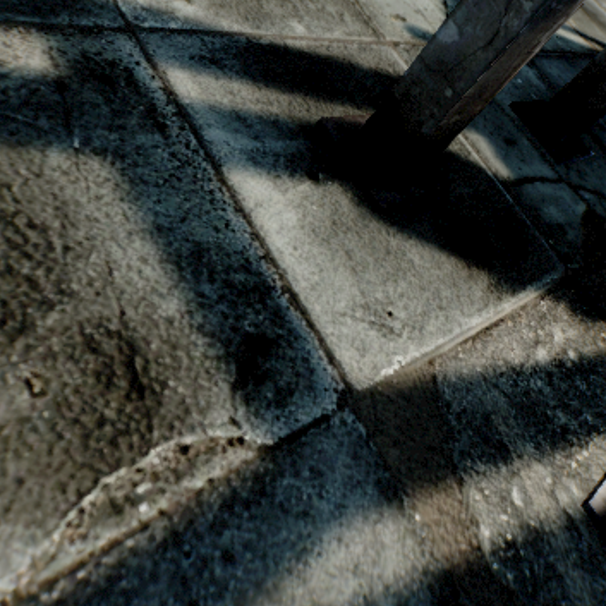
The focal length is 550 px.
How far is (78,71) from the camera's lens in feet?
7.27

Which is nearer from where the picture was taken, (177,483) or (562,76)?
(177,483)

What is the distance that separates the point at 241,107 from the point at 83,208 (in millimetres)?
1040

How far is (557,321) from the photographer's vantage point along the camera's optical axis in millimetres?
2972

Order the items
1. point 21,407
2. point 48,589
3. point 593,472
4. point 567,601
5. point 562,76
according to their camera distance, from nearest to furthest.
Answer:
1. point 48,589
2. point 21,407
3. point 567,601
4. point 593,472
5. point 562,76

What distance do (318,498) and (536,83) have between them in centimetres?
443

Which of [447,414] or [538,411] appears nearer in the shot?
[447,414]

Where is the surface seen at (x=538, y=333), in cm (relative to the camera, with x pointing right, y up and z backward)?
(121, -15, -283)

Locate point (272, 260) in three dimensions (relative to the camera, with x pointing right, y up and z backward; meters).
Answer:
(-0.12, 0.18, -2.21)

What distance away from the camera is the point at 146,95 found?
7.66 ft

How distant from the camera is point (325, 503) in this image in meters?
1.81

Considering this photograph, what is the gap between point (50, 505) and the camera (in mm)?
1453

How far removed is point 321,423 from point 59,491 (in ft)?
2.78

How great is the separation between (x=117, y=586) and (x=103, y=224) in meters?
1.12

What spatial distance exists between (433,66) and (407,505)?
1.84 m

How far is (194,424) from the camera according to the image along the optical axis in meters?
1.73

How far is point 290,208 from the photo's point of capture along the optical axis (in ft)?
7.93

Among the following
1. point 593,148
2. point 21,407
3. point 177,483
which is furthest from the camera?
point 593,148

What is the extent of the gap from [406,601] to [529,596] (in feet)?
1.77

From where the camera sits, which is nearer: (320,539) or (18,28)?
(320,539)

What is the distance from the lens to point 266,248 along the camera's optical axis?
2.23 meters

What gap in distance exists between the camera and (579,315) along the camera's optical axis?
123 inches

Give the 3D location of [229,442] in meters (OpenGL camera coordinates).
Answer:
(-0.23, -0.42, -1.76)
